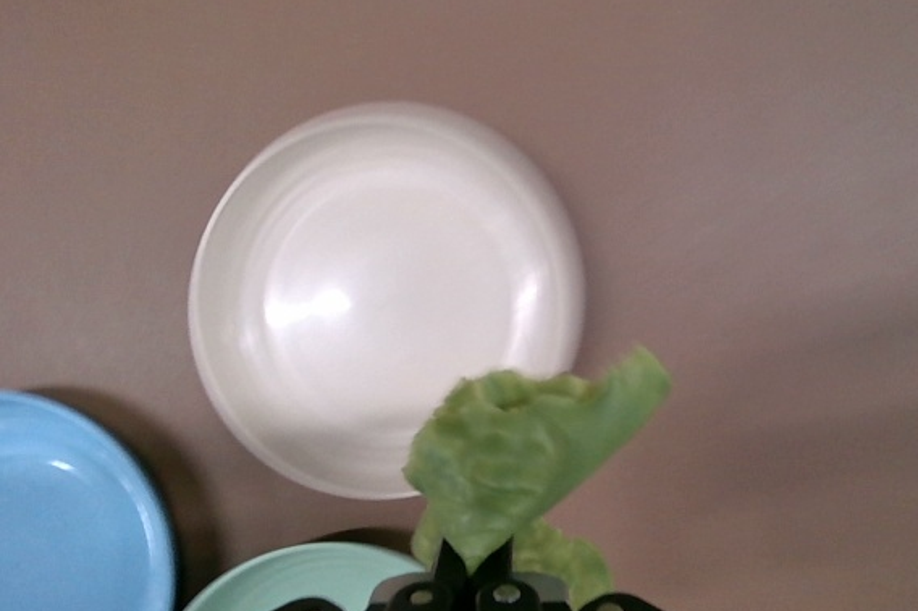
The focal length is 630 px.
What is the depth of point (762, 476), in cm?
33.5
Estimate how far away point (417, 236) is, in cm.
33.9
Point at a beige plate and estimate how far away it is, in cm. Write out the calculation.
Pixel: (387, 298)
Edge pixels: (222, 418), (531, 165)
Span in the image = sqrt((531 - 222)**2 + (418 - 165)**2) = 399 px
Actual span ~ 21.1 cm
Depth = focal length * actual span / span in the image = 630 * 21.1 / 399 = 33.3 cm
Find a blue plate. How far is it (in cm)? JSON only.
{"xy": [67, 539], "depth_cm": 34.5}
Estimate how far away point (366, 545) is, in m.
0.32
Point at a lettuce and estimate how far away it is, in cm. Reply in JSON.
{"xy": [527, 456], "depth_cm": 12.9}
